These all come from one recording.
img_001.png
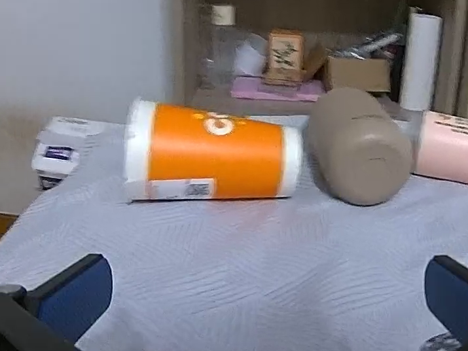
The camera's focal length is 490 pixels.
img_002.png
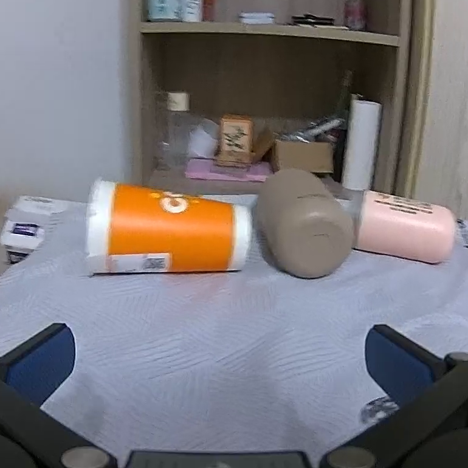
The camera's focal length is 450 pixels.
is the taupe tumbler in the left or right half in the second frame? right
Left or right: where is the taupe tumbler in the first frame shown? right
